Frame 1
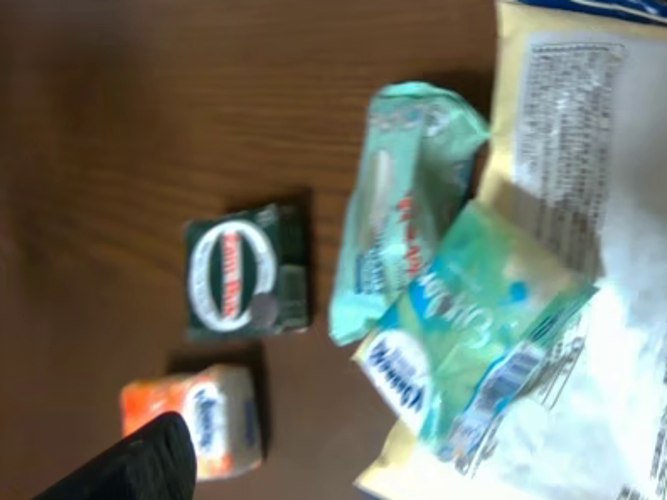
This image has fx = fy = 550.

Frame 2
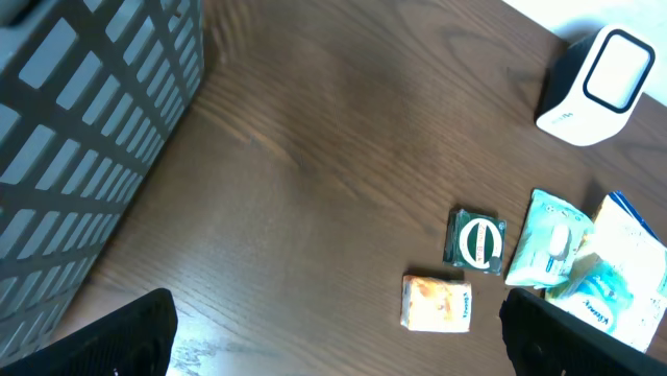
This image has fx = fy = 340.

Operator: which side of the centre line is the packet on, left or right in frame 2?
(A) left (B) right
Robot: (B)
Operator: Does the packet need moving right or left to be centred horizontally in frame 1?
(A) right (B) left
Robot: (B)
